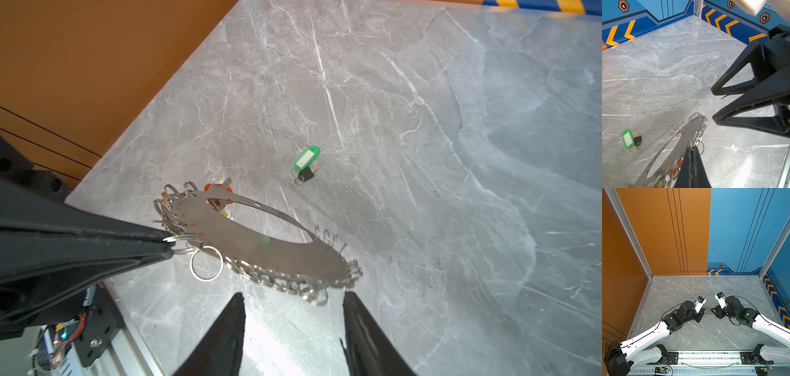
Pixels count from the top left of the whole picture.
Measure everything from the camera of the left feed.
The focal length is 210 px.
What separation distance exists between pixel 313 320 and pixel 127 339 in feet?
0.926

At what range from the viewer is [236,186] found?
360 mm

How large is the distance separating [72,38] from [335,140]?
57.1 centimetres

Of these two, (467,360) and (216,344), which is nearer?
(216,344)

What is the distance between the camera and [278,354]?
0.822ft

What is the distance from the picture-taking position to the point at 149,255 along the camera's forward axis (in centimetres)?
9.6

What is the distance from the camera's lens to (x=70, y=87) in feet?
1.502

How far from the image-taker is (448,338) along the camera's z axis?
0.706ft

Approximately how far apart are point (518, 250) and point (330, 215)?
204 mm

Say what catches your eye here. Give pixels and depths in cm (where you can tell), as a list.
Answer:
- keyring (260, 240)
- green tag (306, 159): 33.7 cm
- red-orange tag (207, 187)

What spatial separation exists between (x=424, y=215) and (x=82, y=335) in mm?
524

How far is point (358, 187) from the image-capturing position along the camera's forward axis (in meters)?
0.301

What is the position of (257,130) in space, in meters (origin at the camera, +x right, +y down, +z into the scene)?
(-0.068, -0.089, 0.394)

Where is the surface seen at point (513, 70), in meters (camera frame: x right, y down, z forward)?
(0.316, -0.148, 0.303)

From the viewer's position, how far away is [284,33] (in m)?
0.485

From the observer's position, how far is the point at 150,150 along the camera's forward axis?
460mm

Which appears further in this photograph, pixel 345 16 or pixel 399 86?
pixel 345 16

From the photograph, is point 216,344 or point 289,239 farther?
point 289,239
